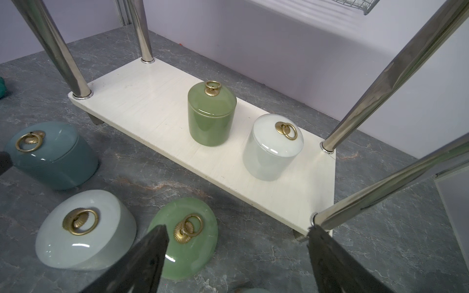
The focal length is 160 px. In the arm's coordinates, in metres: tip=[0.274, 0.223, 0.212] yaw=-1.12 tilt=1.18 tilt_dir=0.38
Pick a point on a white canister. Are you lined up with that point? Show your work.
White canister: pixel (87, 232)
Going straight down, the gripper lands at: (213, 271)
Error right in the picture ~ -0.139 m
Error up in the picture ~ 0.020 m
Picture right, in the arm's axes = (cos(yaw), sin(yaw)) = (cos(-1.12), sin(-1.12)) = (0.436, -0.900)
Picture up, in the arm's axes = (-sin(yaw), cos(yaw)) = (0.900, 0.436)
Move = error right * picture right + error up * picture up = -0.139 * (0.436, -0.900) + 0.020 * (0.900, 0.436) = (-0.043, 0.134) m
Target = tip + move = (0.274, 0.223) + (-0.043, 0.134) = (0.231, 0.357) m
Distance to move = sqrt((-0.043)**2 + 0.134**2) = 0.141 m
Lined up (within 0.02 m)? 0.141 >= 0.02, so no
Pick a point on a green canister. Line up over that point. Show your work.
Green canister: pixel (210, 98)
Going straight down, the gripper lands at: (213, 271)
Error right in the picture ~ -0.031 m
Error up in the picture ~ 0.178 m
Picture right, in the arm's axes = (cos(yaw), sin(yaw)) = (cos(-1.12), sin(-1.12)) = (0.436, -0.900)
Picture up, in the arm's axes = (-sin(yaw), cos(yaw)) = (0.900, 0.436)
Move = error right * picture right + error up * picture up = -0.031 * (0.436, -0.900) + 0.178 * (0.900, 0.436) = (0.147, 0.106) m
Target = tip + move = (0.274, 0.223) + (0.147, 0.106) = (0.421, 0.329) m
Distance to move = sqrt(0.147**2 + 0.106**2) = 0.181 m
Already lined up (within 0.02 m)? 0.181 >= 0.02, so no
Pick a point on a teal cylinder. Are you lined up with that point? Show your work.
Teal cylinder: pixel (61, 164)
Going straight down, the gripper lands at: (213, 271)
Error right in the picture ~ -0.226 m
Error up in the picture ~ 0.102 m
Picture right, in the arm's axes = (cos(yaw), sin(yaw)) = (cos(-1.12), sin(-1.12)) = (0.436, -0.900)
Picture up, in the arm's axes = (-sin(yaw), cos(yaw)) = (0.900, 0.436)
Move = error right * picture right + error up * picture up = -0.226 * (0.436, -0.900) + 0.102 * (0.900, 0.436) = (-0.007, 0.248) m
Target = tip + move = (0.274, 0.223) + (-0.007, 0.248) = (0.267, 0.471) m
Distance to move = sqrt((-0.007)**2 + 0.248**2) = 0.248 m
Lined up (within 0.02 m)? 0.248 >= 0.02, so no
